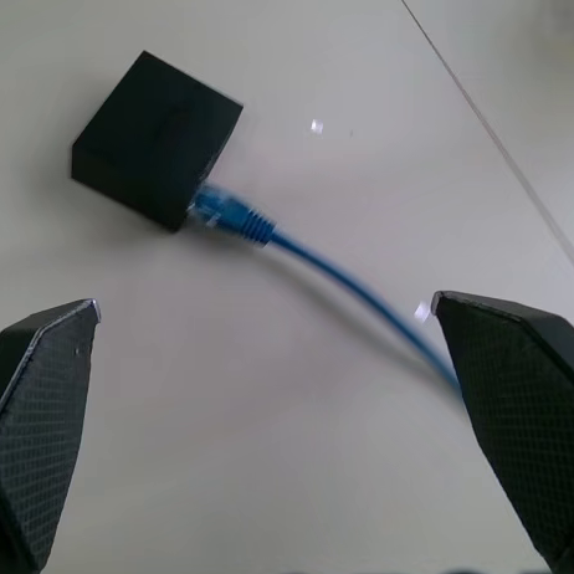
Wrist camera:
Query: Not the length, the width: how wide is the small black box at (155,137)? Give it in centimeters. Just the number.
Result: 4.8
